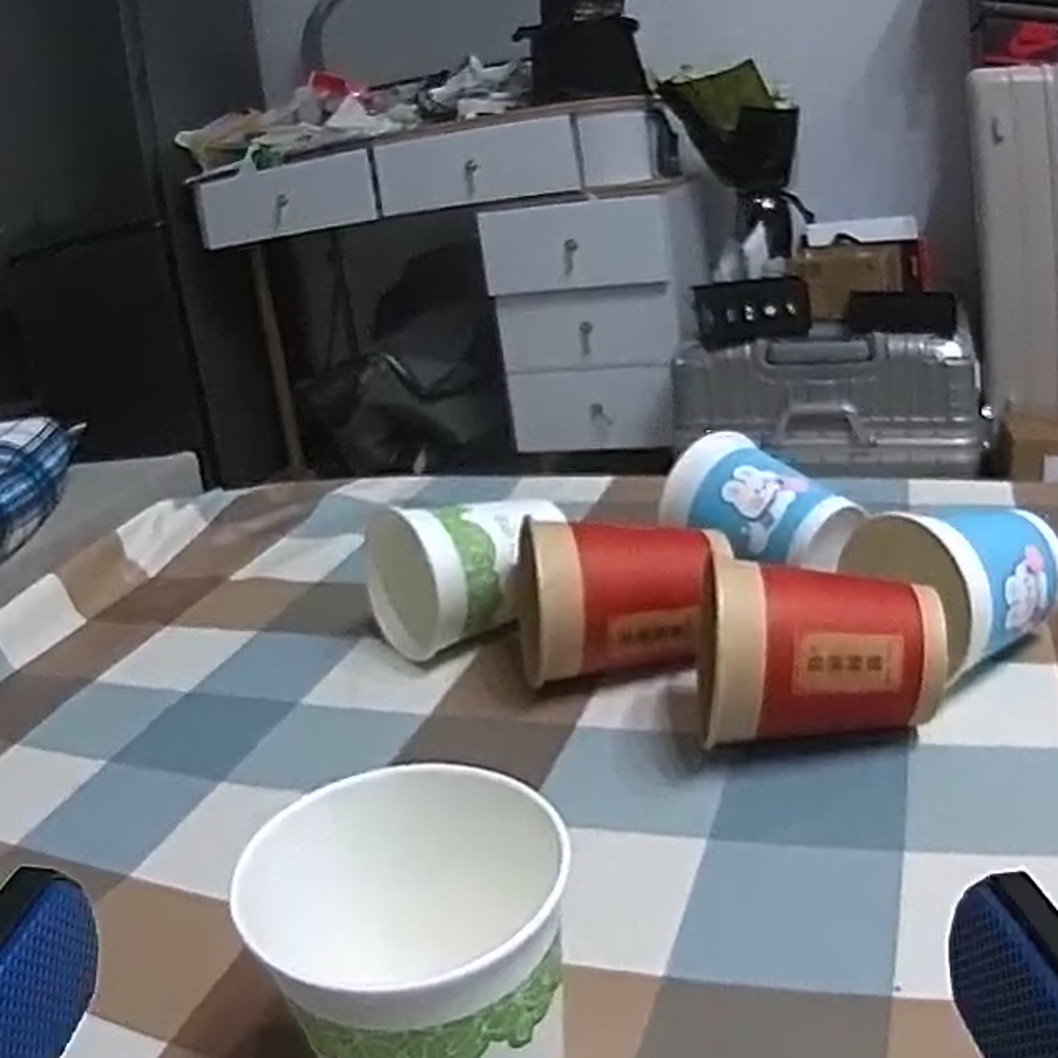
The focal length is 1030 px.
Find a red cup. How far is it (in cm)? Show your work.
Location: (808, 655)
Edges: (825, 573), (825, 734)
Size in the image = 734 − 573 = 161 px
Physical size ≈ 5.4 cm
Distance from the camera = focal length × physical size ÷ size in the image = 1030 × 5.4 ÷ 161 = 34.5 cm
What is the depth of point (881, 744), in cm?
34.8
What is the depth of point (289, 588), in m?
0.555
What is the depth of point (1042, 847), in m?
0.282
